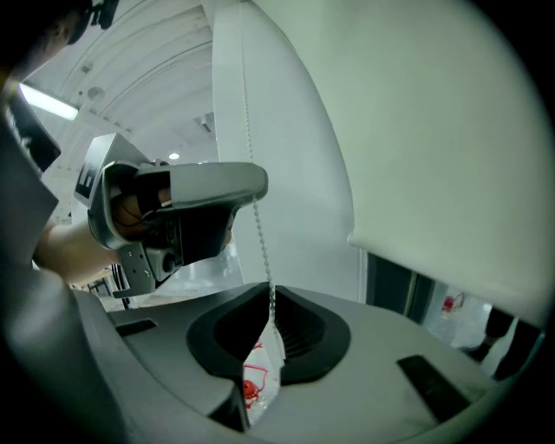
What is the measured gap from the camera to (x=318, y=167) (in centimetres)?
22.0

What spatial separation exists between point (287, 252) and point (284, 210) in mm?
76

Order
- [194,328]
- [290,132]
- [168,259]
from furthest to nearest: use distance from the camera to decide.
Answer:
[290,132]
[168,259]
[194,328]

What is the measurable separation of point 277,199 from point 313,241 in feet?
0.32

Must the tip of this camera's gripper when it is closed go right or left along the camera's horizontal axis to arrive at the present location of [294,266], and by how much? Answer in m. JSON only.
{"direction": "right", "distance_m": 0.042}

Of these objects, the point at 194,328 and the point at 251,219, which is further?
the point at 251,219

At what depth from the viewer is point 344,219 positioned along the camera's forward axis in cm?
22.1

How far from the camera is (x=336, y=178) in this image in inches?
8.67

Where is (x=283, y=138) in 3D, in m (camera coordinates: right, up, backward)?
(0.015, 0.152, -0.217)

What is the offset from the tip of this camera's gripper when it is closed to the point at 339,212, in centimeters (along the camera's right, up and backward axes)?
(12.4, 7.0, -11.5)

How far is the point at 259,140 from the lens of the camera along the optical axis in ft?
0.71

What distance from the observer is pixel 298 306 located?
0.07m

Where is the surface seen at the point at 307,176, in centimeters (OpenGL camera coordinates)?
(5.7, 7.9, -22.0)

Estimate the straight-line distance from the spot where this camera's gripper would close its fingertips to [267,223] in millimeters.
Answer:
129

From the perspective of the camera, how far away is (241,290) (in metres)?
0.09

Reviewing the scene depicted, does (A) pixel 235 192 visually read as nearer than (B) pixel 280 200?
Yes

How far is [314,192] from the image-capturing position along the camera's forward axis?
22.1 centimetres

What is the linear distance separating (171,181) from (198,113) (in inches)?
75.47

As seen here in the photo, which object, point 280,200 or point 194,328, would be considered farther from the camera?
point 280,200

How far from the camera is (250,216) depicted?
0.742 feet

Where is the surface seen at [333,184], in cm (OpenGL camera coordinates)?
(10.6, 6.7, -22.1)

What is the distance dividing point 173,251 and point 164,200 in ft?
0.17

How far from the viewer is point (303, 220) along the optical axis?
0.23m

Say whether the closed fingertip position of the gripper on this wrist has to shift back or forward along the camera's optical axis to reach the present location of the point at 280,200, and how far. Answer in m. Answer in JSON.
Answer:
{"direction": "forward", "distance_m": 0.117}

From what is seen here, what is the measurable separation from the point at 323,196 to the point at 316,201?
0.02 metres

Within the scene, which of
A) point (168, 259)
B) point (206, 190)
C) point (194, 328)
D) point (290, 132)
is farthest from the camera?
point (290, 132)

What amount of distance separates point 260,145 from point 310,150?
9.0cm
